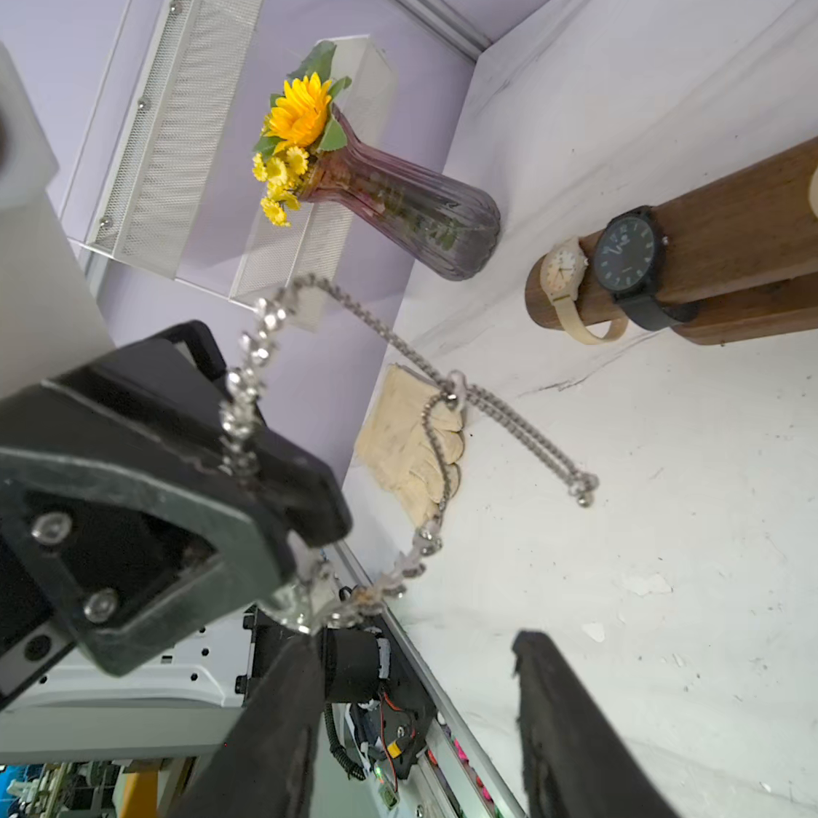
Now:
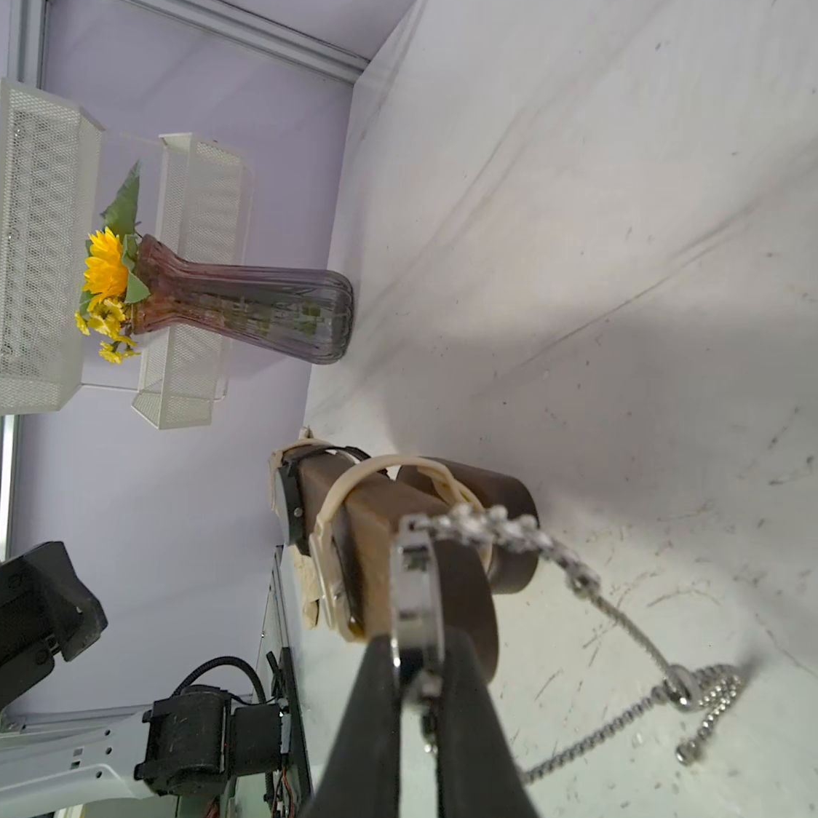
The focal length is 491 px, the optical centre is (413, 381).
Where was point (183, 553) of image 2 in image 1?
hidden
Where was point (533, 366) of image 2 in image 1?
out of view
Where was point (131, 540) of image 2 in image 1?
hidden
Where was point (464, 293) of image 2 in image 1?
[750, 124]
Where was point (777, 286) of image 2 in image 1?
out of view
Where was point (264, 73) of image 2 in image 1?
[399, 28]
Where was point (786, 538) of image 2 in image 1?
out of view
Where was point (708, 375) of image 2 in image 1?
out of view
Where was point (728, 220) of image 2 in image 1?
out of view
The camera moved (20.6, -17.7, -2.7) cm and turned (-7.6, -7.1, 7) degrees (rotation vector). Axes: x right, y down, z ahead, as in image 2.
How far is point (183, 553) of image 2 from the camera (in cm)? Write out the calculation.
Match in image 1: hidden, so can't triangulate
Depth ≈ 80.9 cm
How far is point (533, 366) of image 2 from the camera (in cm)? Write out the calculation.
Match in image 1: out of view, so can't triangulate
Depth ≈ 22.4 cm
